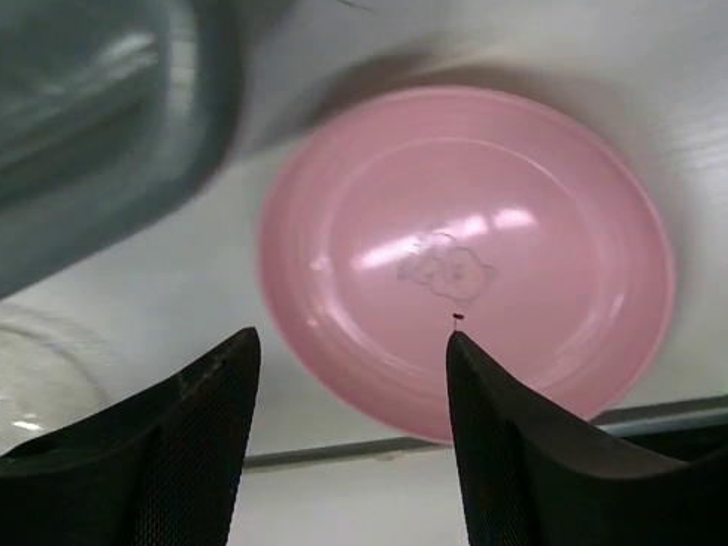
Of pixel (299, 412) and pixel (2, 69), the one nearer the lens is pixel (2, 69).
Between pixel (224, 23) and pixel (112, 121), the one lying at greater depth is pixel (112, 121).
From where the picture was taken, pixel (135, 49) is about 0.284 m away.
